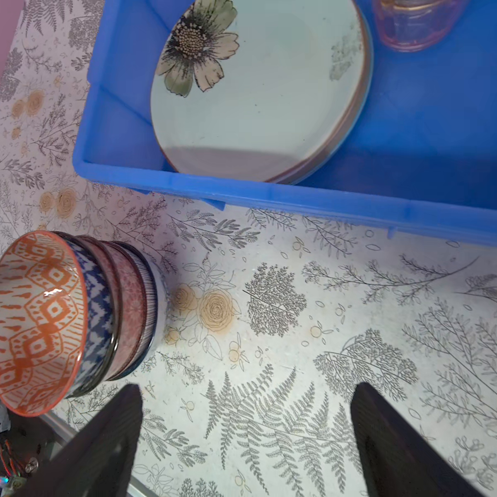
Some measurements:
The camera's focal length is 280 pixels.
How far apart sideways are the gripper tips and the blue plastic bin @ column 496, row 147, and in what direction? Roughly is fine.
right by 19 cm
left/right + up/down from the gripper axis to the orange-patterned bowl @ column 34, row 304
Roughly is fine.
left by 18 cm, down by 7 cm
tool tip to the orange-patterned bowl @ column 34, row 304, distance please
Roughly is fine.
23 cm
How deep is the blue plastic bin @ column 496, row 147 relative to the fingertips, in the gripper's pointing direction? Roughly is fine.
15 cm
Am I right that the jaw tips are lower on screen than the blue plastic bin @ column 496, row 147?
yes
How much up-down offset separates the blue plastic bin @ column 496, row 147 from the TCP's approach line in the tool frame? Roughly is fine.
up by 5 cm
